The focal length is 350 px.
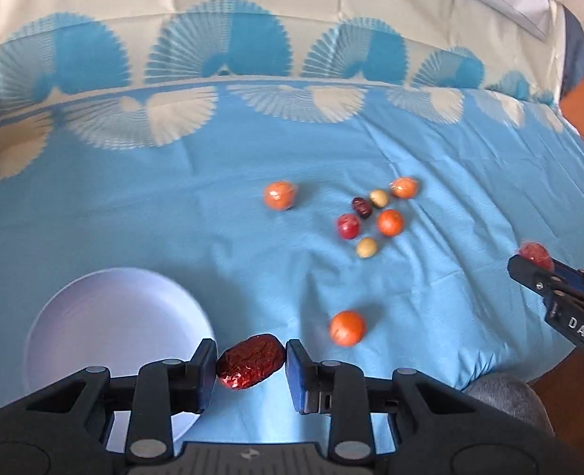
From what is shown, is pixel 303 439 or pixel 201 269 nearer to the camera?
pixel 303 439

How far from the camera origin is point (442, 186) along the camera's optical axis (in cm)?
52.9

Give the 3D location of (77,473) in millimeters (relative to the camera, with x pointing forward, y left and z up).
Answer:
(42, 36, -41)

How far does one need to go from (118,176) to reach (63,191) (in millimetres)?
82

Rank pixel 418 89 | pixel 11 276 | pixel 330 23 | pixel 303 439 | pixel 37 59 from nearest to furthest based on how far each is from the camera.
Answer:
pixel 303 439 → pixel 11 276 → pixel 37 59 → pixel 330 23 → pixel 418 89

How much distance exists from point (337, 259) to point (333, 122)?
0.916 ft

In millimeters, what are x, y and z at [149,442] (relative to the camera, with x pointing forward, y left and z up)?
(56, 28, -41)

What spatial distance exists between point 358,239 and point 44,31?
567 mm

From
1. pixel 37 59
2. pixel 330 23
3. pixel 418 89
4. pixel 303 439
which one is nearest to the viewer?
pixel 303 439

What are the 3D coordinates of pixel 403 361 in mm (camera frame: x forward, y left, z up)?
(346, -123, -130)

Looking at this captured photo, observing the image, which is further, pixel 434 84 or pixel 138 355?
pixel 434 84

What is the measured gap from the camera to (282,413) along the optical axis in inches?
11.40

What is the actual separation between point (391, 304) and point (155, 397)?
350 mm

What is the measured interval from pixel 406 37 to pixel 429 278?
544 mm

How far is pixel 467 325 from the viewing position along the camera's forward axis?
1.251 ft

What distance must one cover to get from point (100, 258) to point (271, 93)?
0.416 meters

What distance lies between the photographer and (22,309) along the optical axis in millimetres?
287

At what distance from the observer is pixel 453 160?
23.07 inches

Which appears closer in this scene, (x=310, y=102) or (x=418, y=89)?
(x=310, y=102)

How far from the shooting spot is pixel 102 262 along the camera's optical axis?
353 mm

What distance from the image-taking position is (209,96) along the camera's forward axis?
1.829 ft

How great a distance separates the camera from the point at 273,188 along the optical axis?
429 mm

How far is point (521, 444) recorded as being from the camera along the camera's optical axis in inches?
2.07
